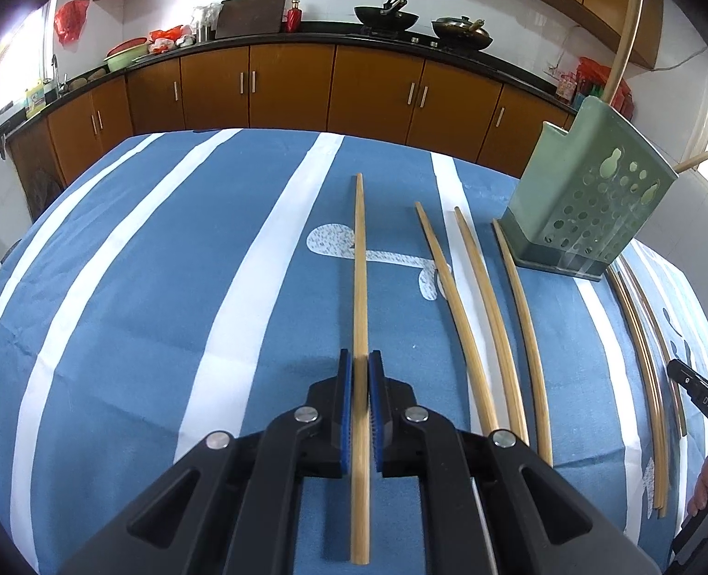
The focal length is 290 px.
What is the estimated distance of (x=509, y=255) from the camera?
190mm

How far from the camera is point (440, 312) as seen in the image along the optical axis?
15.5 centimetres

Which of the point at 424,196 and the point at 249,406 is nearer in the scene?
the point at 249,406

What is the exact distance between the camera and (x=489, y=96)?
3.134 ft

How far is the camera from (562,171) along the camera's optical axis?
0.447 ft

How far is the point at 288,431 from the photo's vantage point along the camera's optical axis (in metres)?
0.067

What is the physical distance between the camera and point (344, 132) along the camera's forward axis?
1172mm

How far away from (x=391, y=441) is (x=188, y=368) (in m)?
0.100

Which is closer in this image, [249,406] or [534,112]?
[249,406]

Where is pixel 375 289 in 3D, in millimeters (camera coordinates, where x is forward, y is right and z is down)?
(160, 12, 1)

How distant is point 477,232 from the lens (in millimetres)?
212

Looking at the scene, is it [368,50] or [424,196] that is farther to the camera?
[368,50]

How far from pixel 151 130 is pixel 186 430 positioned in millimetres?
1691

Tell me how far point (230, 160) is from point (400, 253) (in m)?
0.192

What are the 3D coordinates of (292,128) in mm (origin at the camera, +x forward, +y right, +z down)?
(1156, -288, -741)

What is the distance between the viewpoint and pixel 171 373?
0.110m

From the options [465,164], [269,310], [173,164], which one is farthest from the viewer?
[465,164]

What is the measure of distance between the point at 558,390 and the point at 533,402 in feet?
0.076

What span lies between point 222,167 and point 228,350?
18.9cm

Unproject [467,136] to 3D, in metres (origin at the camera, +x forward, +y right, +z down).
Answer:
(1.129, 0.532, -0.717)

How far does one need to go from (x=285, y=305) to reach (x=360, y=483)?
9.4 cm

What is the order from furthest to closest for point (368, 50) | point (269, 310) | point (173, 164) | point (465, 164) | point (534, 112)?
point (534, 112) → point (368, 50) → point (465, 164) → point (173, 164) → point (269, 310)

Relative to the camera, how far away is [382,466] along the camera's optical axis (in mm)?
63
